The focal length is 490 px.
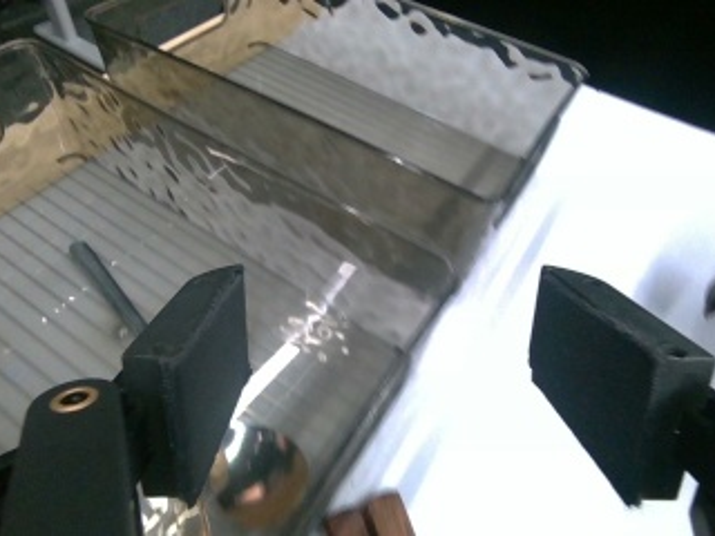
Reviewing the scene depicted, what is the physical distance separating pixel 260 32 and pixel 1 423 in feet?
1.117

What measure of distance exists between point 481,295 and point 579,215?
0.346 feet

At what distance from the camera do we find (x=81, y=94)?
0.261 m

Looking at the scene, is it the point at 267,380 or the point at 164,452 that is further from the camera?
the point at 267,380

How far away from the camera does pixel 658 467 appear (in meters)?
0.072

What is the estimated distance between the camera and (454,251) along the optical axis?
23.8 cm

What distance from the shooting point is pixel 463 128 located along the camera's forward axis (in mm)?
366

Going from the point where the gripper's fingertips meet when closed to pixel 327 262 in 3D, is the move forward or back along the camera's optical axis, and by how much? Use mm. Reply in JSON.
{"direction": "forward", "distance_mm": 121}

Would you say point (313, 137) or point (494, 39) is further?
point (494, 39)

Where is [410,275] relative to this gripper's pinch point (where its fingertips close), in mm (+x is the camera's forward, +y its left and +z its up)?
(92, -15, 4)

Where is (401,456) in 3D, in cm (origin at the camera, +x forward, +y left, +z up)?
(21.7, -1.9, -8.4)

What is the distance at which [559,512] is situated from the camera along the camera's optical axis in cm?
21.1

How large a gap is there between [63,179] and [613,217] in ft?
1.162

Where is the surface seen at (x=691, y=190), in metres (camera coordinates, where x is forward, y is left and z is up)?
(0.353, -0.241, 0.056)

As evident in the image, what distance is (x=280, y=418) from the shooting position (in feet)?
0.721

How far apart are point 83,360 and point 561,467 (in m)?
0.228

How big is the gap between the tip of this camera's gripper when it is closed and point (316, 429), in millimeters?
127

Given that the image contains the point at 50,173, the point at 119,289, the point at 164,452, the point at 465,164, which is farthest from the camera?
the point at 465,164

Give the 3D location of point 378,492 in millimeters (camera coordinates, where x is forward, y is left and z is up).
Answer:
(207, -9, -96)

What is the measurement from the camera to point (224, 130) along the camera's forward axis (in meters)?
0.271

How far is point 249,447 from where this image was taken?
19.5 cm

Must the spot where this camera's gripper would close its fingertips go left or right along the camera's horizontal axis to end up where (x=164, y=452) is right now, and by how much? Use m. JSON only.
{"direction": "left", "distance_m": 0.035}

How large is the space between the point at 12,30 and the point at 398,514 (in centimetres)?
187.0

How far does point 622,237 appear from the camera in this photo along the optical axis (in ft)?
1.039

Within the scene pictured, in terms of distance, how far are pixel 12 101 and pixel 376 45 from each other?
238 millimetres

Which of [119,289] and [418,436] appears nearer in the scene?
[418,436]

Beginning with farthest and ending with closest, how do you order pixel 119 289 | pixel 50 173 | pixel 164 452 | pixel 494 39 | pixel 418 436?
1. pixel 494 39
2. pixel 50 173
3. pixel 119 289
4. pixel 418 436
5. pixel 164 452
